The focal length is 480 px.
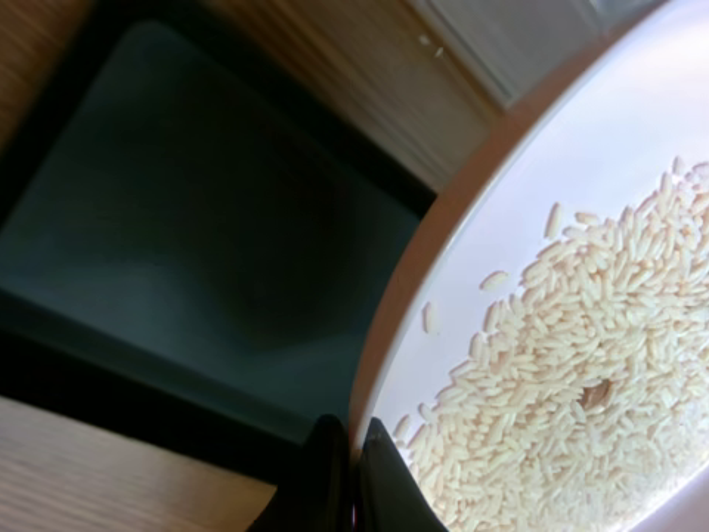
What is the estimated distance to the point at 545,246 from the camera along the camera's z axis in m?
0.123

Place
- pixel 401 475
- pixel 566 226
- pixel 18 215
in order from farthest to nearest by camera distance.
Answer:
pixel 18 215, pixel 566 226, pixel 401 475

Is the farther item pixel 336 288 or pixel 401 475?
pixel 336 288

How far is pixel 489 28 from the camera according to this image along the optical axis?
284 mm

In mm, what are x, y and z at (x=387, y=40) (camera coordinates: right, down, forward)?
(18, -125, 266)

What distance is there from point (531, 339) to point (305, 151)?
0.173 meters

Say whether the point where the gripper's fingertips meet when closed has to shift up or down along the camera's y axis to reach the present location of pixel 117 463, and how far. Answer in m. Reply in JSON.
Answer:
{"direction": "down", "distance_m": 0.080}

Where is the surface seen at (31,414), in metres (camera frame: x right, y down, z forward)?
(-0.169, 0.078, 0.247)

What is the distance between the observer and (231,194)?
0.256 metres

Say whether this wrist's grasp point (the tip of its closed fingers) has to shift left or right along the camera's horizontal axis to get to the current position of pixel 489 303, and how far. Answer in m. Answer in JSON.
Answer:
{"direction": "right", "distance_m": 0.037}

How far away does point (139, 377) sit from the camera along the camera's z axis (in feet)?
0.866

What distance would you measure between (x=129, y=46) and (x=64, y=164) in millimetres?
63

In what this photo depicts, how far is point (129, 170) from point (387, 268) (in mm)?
158

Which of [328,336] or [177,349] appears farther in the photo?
[328,336]

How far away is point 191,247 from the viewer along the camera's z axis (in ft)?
0.838

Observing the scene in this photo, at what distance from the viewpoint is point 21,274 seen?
228 mm

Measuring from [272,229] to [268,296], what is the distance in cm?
3.9

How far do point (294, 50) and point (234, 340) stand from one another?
163 mm

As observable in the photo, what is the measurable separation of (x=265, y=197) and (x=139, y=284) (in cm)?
8.0

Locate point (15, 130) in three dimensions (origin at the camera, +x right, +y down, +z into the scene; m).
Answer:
(-0.151, -0.060, 0.210)

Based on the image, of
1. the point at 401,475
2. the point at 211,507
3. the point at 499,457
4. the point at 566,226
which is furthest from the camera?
the point at 211,507

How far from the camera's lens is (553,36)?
0.997 feet

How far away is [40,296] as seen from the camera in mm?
234

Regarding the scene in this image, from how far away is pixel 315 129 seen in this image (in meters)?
0.264

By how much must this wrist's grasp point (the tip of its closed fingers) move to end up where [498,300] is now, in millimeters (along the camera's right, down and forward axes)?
(40, -25, 32)

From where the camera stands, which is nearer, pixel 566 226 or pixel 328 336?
pixel 566 226

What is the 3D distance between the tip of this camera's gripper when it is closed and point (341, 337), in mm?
212
